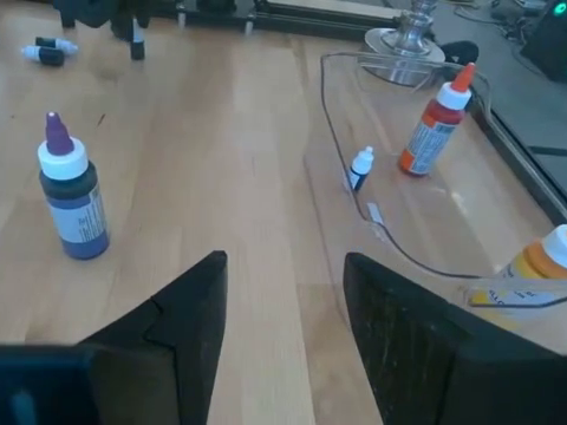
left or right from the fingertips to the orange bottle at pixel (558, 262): Right.
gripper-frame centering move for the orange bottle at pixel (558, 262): 0.18 m to the right; 0.06 m down.
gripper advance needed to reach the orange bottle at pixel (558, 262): 0.12 m.
